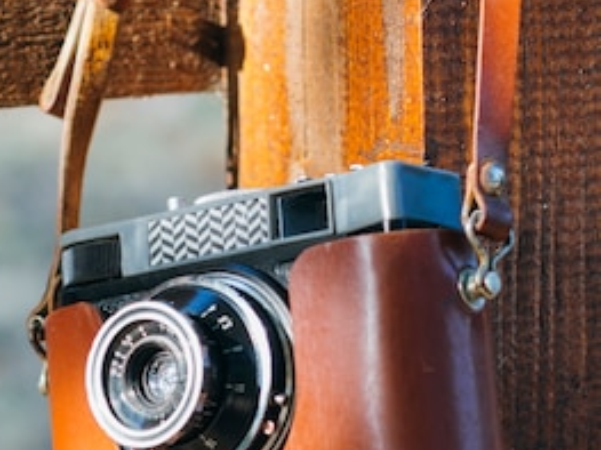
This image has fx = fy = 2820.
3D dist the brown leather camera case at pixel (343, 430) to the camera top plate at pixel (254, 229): 0.058 metres
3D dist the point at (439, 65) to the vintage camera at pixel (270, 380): 0.102 metres
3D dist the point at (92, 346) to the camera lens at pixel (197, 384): 0.043 metres
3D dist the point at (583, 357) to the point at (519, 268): 0.032 metres
